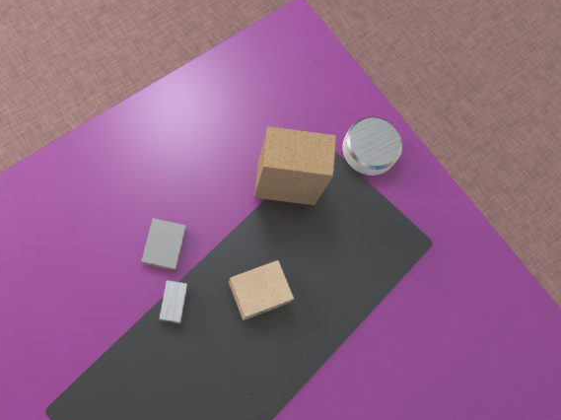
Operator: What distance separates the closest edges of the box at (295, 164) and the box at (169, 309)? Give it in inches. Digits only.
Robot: 6.5
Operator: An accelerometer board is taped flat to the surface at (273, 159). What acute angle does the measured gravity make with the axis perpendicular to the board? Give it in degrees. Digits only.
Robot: 0
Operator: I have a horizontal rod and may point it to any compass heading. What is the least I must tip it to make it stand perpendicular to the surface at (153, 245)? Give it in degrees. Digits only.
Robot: 90
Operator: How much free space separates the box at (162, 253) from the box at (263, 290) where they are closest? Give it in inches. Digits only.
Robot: 3.0
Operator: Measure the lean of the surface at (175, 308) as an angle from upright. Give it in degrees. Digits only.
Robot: 90
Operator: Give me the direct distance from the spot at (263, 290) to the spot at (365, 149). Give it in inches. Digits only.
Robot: 10.3
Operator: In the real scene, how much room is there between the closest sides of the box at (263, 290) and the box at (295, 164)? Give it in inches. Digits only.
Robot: 3.9
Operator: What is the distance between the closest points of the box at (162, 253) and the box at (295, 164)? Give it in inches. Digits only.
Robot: 4.3
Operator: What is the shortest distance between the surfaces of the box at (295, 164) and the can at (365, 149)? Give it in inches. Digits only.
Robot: 1.8
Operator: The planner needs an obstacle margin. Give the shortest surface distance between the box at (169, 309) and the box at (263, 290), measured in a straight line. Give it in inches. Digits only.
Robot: 2.3
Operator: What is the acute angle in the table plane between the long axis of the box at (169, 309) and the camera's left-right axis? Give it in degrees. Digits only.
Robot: 82
